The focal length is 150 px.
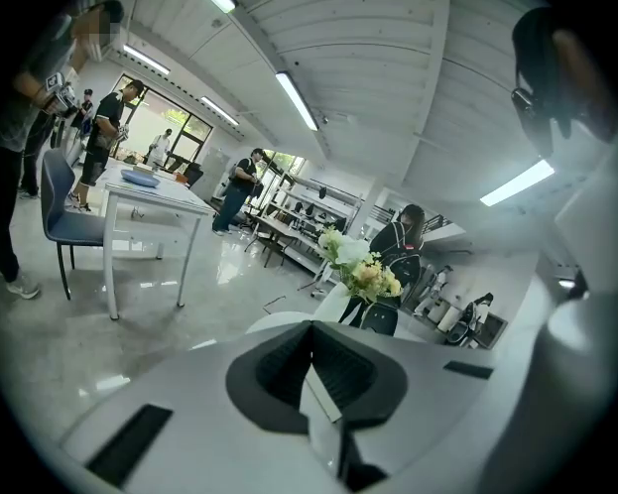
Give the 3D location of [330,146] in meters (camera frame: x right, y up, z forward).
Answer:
(0.523, 2.393, 3.132)

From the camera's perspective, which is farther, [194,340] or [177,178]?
[177,178]

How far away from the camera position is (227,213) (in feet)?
8.494

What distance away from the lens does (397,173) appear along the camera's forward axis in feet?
9.078

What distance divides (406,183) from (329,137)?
1.934 metres

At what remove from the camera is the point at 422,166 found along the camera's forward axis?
6.928ft

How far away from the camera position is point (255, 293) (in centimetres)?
160.0

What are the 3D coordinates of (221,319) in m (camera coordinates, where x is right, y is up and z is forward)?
(-0.686, -0.578, 1.013)

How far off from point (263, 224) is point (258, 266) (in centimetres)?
70.9

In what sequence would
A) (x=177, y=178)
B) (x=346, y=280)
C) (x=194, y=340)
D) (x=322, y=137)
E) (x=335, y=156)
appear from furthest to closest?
(x=335, y=156) → (x=322, y=137) → (x=177, y=178) → (x=194, y=340) → (x=346, y=280)

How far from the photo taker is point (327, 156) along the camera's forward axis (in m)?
3.383

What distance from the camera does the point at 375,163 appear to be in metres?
2.893

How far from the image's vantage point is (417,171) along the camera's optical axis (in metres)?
2.312

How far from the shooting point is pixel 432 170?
2022 millimetres

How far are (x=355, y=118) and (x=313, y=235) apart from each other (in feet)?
8.785

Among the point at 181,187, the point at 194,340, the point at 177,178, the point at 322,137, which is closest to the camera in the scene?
the point at 194,340

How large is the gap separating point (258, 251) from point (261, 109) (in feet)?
10.461

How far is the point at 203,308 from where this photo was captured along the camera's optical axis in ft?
3.307

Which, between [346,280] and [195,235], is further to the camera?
[195,235]

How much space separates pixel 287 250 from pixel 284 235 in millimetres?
1047

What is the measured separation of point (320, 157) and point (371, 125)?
74.90 inches

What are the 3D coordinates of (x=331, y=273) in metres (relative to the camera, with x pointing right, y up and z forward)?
(0.314, -0.363, 2.024)
